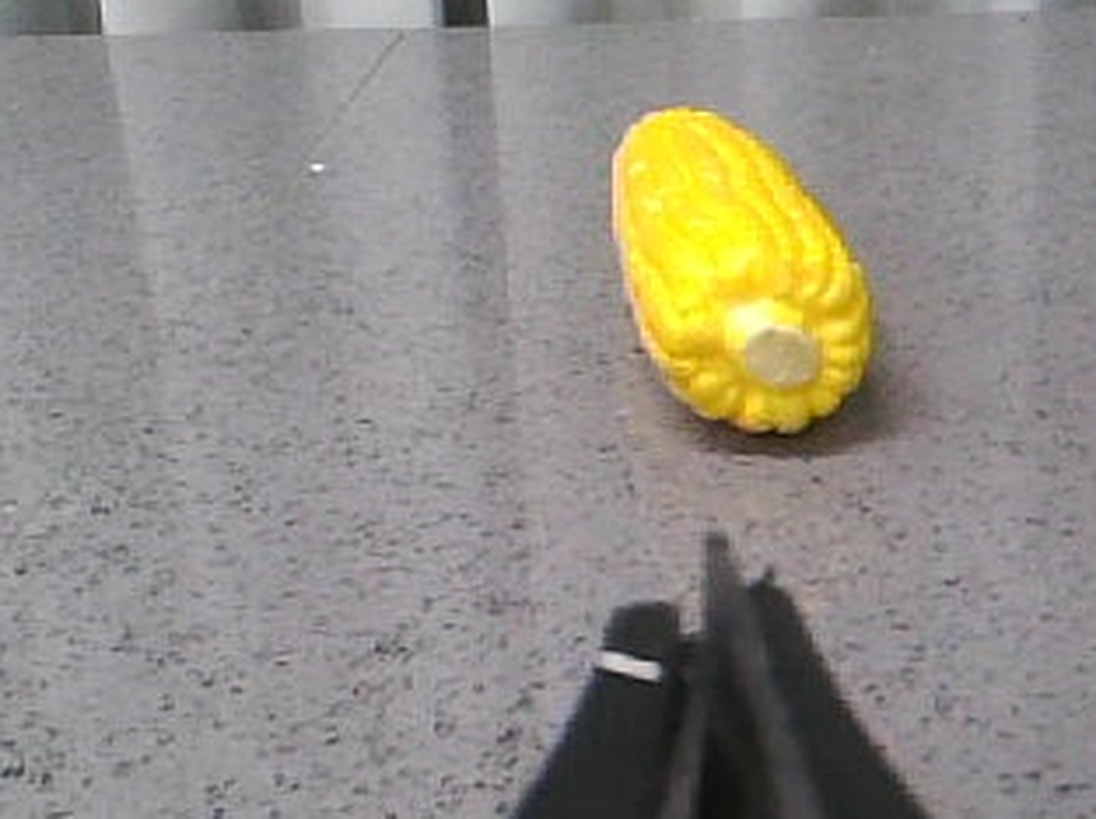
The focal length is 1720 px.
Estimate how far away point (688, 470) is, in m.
0.37
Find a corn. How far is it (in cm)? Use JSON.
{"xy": [740, 260], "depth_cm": 36.2}
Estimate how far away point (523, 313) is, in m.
0.45
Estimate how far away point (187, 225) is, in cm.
52.2
